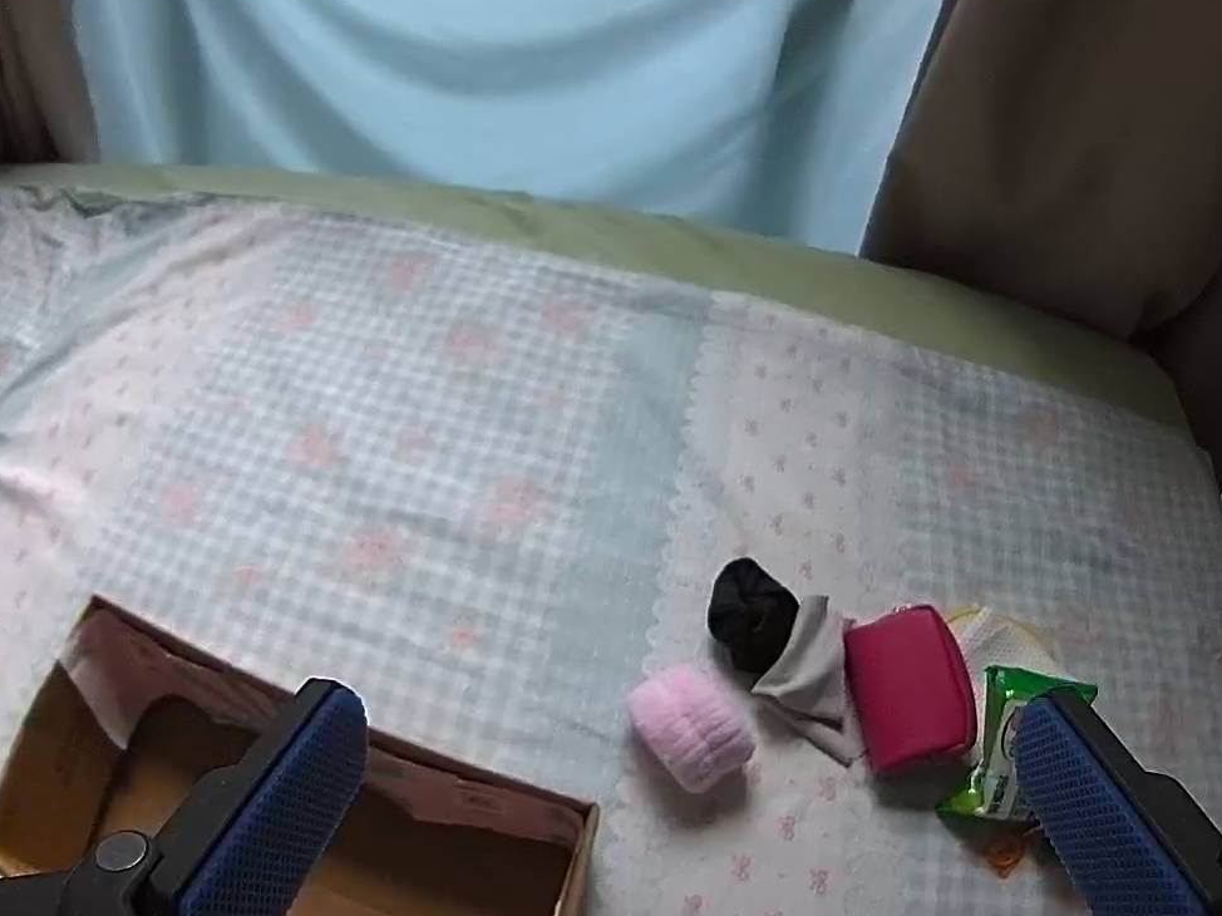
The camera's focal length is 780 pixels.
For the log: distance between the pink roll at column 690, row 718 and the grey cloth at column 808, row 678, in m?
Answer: Approximately 0.088 m.
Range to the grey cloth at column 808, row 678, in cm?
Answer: Approximately 47.2 cm.
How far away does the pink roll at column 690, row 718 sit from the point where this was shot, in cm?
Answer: Approximately 42.4 cm.
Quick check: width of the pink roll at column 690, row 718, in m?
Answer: Approximately 0.056 m.
